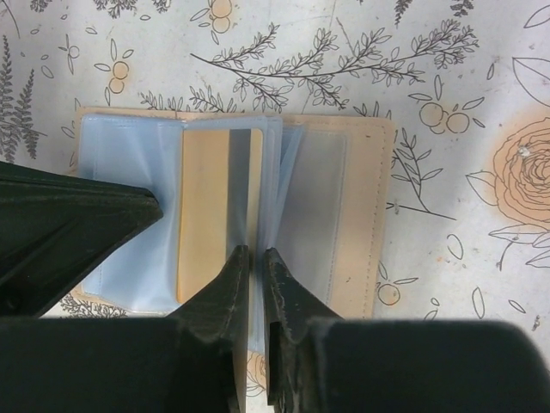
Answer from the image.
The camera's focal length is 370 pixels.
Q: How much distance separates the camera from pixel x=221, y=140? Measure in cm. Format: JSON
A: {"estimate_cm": 14.9}
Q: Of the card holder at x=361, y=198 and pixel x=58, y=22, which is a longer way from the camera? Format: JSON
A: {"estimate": "pixel x=58, y=22"}
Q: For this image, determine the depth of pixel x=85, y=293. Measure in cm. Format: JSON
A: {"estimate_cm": 20.6}
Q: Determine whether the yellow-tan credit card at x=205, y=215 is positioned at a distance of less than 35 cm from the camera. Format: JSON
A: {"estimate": true}
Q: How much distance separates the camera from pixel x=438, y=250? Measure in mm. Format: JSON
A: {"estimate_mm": 157}
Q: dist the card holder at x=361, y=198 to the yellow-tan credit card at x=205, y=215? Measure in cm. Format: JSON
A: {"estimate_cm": 6.7}
